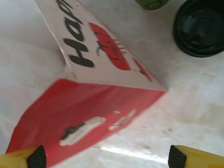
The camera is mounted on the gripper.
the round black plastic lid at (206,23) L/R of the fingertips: Right.
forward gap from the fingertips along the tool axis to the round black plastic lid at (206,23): 200 mm.
